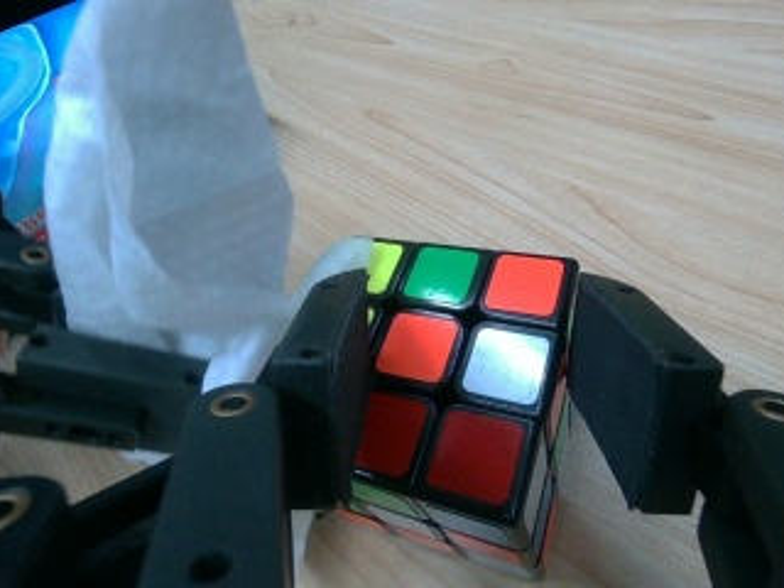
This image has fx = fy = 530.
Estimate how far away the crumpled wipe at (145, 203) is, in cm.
8.6
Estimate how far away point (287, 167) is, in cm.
25.4
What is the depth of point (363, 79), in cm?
28.5
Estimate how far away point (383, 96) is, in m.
0.270
